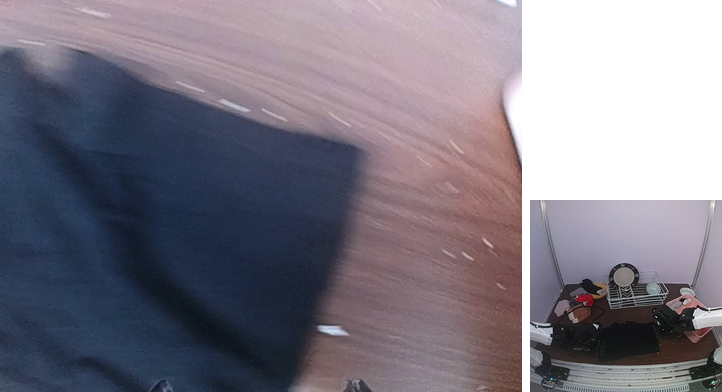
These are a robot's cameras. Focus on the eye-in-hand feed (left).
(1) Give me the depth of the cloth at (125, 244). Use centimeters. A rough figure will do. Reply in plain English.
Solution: Looking through the camera, the cloth at (125, 244) is about 17 centimeters away.
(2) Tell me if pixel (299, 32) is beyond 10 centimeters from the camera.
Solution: yes
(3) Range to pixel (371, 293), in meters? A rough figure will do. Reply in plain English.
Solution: The camera sees pixel (371, 293) at a depth of 0.16 meters.
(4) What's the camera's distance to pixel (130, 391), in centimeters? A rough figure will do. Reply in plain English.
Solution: Along the camera's viewing axis, pixel (130, 391) is 15 centimeters out.
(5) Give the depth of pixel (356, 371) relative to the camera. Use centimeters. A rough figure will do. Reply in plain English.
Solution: The z-distance from the camera to pixel (356, 371) is 15 centimeters.
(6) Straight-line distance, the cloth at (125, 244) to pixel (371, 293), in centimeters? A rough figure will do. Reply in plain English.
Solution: Between the cloth at (125, 244) and pixel (371, 293), the distance is 12 centimeters.
